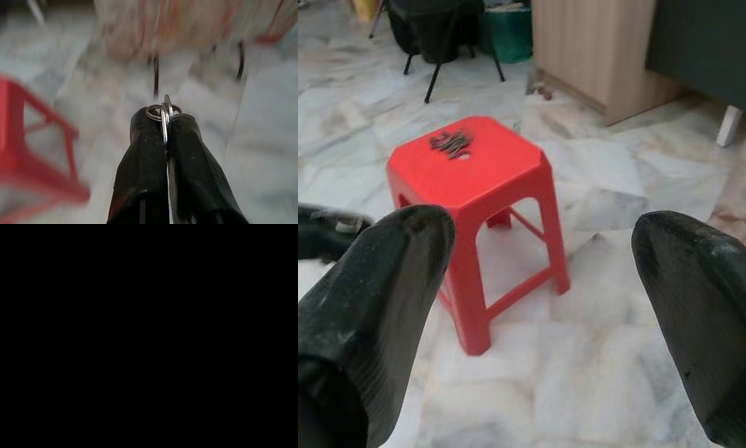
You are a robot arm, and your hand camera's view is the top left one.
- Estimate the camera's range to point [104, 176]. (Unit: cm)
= 76.7
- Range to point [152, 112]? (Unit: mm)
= 90
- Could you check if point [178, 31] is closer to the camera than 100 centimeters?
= Yes.
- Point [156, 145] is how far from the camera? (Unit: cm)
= 7.1
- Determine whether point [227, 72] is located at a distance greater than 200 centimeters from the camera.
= No.
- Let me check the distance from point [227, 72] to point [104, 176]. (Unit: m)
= 0.817
